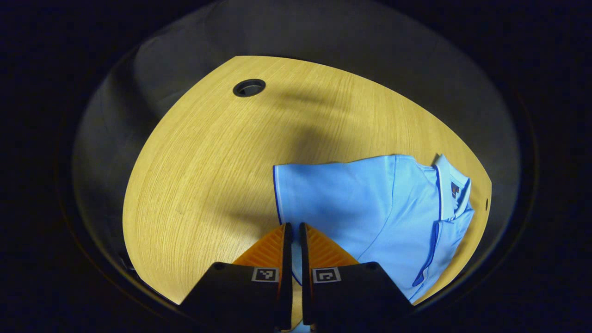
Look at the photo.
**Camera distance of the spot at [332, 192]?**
6.3 in.

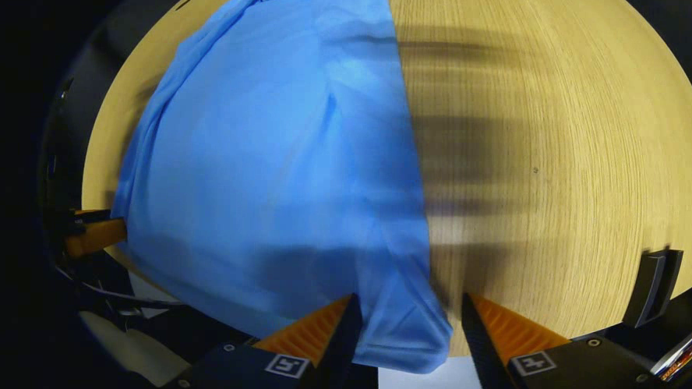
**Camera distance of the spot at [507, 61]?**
4.6 in.

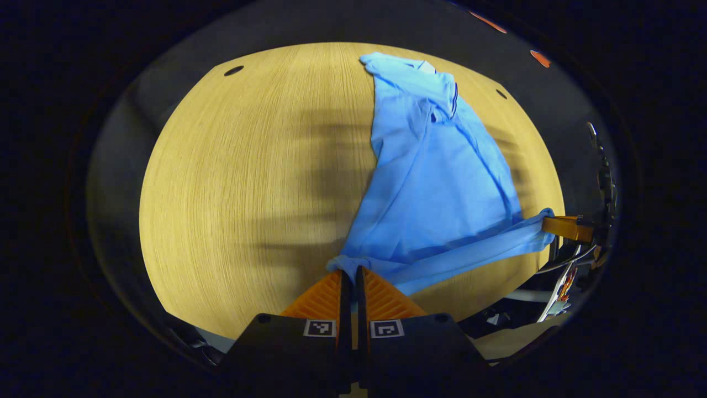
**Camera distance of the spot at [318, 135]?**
8.5 in.

